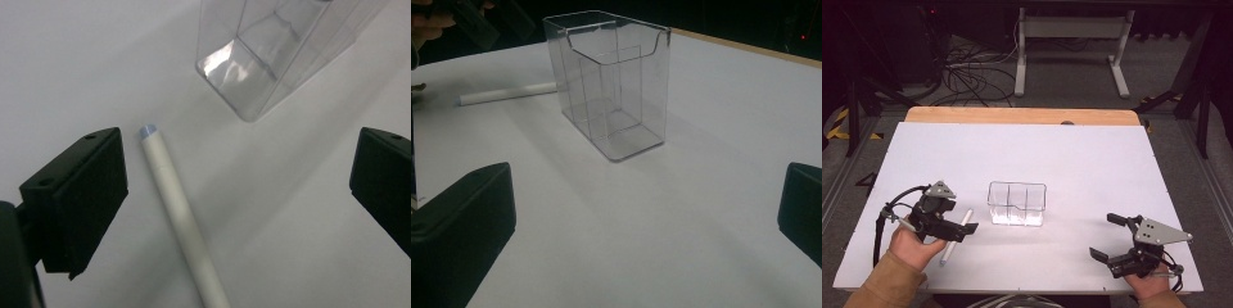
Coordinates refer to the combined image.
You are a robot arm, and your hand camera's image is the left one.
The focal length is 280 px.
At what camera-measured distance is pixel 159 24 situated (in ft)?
0.69

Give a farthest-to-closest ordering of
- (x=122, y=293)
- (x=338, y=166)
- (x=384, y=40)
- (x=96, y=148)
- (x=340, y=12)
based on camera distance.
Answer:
(x=384, y=40), (x=338, y=166), (x=122, y=293), (x=340, y=12), (x=96, y=148)

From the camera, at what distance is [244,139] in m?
0.19

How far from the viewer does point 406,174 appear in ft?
0.24

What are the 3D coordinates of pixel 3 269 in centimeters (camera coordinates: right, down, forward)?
(-3.6, 2.1, 5.1)

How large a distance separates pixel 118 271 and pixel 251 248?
76mm

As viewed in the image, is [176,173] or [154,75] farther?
[154,75]

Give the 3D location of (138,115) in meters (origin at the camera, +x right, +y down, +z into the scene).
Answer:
(-0.044, -0.026, 0.186)

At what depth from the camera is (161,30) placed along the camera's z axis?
0.21 metres

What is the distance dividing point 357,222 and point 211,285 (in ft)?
0.33

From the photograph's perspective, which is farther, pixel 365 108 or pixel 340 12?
pixel 365 108

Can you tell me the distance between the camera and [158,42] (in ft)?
0.67

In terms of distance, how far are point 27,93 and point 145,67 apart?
7.7 centimetres

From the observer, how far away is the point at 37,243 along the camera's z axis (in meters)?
0.07

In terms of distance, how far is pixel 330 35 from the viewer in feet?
0.47

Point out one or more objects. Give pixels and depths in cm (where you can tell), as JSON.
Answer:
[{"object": "pen", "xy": [176, 207], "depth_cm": 15.8}, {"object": "box", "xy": [269, 58]}]

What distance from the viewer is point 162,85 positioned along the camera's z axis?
7.66 inches

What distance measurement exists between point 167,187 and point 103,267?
0.06 meters
